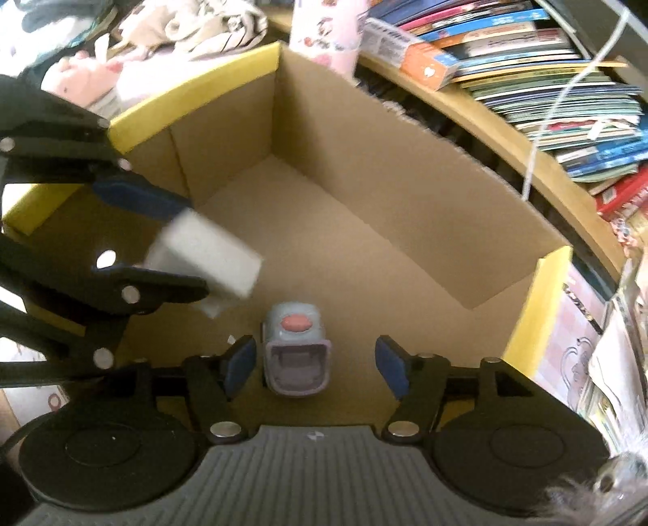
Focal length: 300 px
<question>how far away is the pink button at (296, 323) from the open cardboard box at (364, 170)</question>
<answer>~4.7 inches</answer>
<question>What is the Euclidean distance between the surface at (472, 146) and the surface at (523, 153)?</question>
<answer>~6.5 inches</answer>
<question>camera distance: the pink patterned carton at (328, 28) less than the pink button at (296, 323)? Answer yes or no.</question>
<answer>no</answer>
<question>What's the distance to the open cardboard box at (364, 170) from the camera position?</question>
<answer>~8.3 inches</answer>
